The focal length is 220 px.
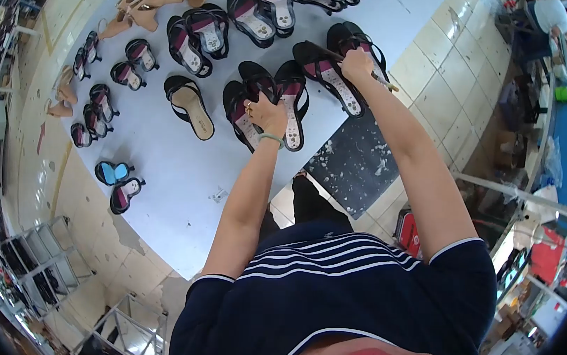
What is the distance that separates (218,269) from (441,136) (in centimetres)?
168.1

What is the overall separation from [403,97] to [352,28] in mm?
943

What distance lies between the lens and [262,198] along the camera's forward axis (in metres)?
0.41

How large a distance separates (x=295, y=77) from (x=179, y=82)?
0.35 meters

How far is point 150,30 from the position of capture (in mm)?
512

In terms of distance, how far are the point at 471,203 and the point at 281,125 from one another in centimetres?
156.1

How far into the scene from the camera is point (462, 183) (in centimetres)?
136.6

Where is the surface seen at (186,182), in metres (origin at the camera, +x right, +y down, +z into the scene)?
(-0.305, 0.022, 0.632)

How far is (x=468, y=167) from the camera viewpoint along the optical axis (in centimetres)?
128.8

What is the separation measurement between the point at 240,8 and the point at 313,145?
0.47 metres

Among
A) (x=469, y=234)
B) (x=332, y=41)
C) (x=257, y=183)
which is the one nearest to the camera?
(x=469, y=234)

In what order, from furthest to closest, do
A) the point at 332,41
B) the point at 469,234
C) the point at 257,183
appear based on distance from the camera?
the point at 332,41, the point at 257,183, the point at 469,234

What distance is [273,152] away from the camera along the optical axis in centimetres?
43.3

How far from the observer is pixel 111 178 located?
0.61m

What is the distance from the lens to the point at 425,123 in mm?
1270

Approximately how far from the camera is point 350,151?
0.67 m

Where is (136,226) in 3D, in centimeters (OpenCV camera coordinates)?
(-55.5, 20.5, 66.5)

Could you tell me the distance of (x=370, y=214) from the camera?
4.587ft

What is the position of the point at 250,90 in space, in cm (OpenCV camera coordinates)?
(-8.7, -22.7, 53.0)

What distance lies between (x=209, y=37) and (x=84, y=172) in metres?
2.08

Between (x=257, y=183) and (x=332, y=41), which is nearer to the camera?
(x=257, y=183)

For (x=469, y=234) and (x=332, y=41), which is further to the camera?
(x=332, y=41)
